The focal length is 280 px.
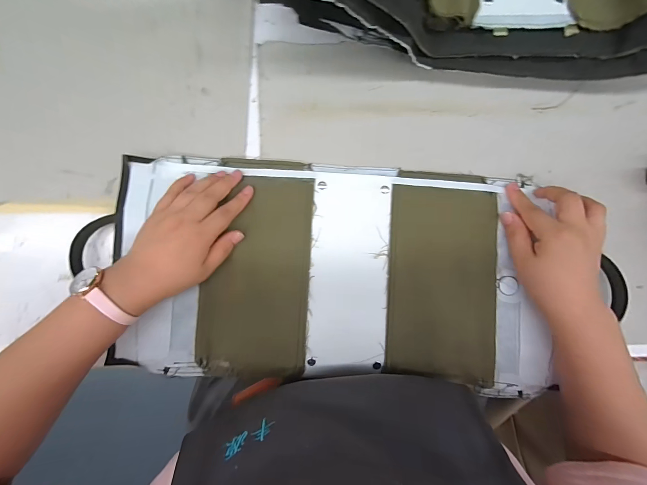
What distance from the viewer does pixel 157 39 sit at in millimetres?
331

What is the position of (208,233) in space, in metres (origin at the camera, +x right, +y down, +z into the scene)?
(-0.121, -0.010, 0.295)

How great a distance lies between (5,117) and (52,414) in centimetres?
33.1

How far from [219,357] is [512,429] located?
56.5 centimetres

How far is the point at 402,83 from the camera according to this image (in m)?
0.333

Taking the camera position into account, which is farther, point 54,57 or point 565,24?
point 54,57

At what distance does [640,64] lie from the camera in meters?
0.303

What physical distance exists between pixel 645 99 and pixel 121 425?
0.777 m

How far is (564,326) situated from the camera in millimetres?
278

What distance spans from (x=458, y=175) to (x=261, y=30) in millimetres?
292

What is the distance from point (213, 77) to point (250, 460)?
385mm

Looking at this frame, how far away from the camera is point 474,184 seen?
13.13 inches

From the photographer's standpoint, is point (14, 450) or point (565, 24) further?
point (565, 24)

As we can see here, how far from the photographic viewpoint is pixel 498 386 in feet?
1.038

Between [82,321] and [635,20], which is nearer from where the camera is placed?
[82,321]

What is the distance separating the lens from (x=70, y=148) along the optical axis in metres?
0.331

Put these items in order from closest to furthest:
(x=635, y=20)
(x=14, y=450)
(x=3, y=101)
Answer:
(x=14, y=450) < (x=635, y=20) < (x=3, y=101)

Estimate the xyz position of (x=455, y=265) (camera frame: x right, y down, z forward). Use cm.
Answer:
(14.8, 2.5, 31.7)

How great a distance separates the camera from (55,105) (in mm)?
327

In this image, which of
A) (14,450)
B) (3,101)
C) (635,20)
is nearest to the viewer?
(14,450)

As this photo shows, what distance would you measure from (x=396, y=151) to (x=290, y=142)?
4.92 inches

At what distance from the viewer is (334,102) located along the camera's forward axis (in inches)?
13.29

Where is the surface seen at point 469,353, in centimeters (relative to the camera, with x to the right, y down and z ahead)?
(16.2, 12.4, 31.7)
